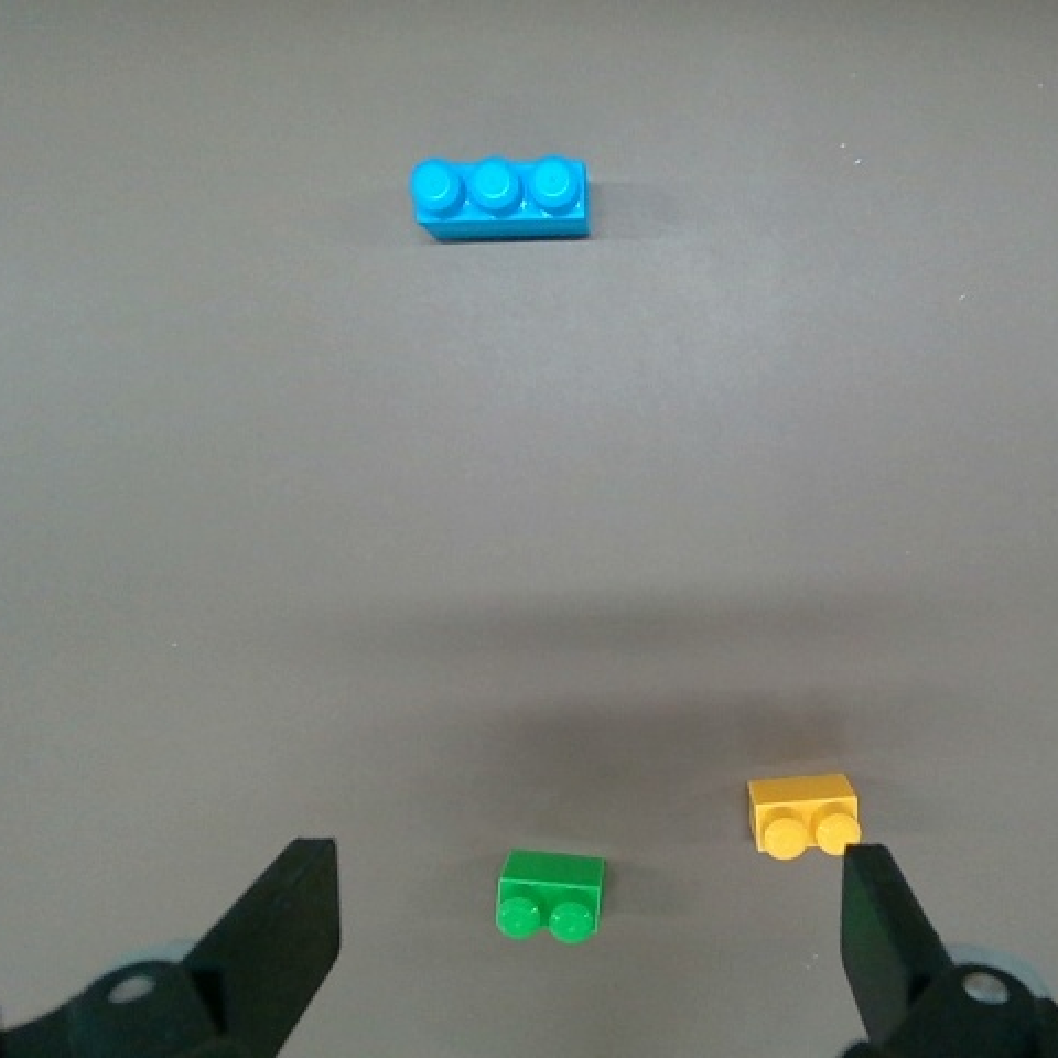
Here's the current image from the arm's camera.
To grasp the green brick at pixel [549, 891], what opening width is needed? Answer in cm. Number only. 6.3
How wide do my fingers need to spread to hold the block at pixel [497, 197]? Answer in cm. Number only. 4.5
What is the real-world size of the block at pixel [497, 197] at its longest? Answer in cm. Number only. 9.4
